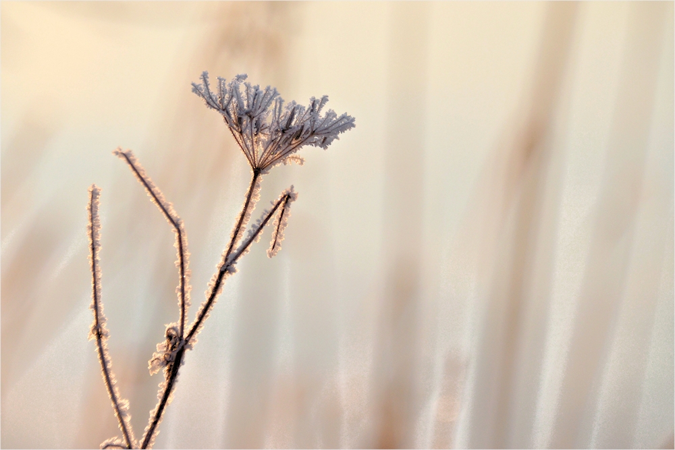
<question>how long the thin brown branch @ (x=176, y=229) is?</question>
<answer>Somewhere around 7.0cm.</answer>
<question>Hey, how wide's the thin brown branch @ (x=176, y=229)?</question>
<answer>roughly 0.3cm</answer>
